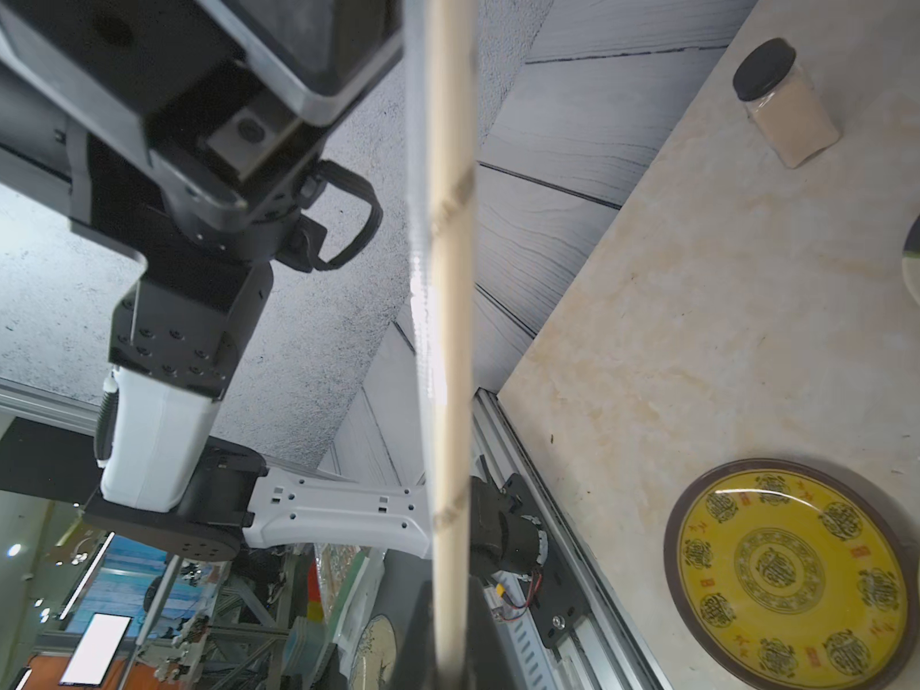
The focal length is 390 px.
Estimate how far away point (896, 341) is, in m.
0.28
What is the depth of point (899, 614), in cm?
22.8
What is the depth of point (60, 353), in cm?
53.3
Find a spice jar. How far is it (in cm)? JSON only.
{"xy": [772, 84], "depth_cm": 33.0}
